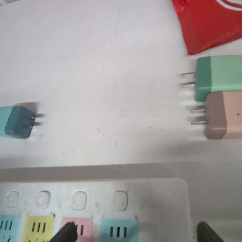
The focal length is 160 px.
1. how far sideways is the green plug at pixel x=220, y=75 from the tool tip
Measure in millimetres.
I'd say 88 millimeters right.
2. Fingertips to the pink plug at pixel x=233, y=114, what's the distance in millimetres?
My estimate: 127 millimeters.
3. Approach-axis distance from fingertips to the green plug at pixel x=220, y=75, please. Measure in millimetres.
109 millimeters along the approach axis.
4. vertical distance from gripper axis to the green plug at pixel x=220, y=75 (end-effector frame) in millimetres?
A correction of 69 millimeters up.
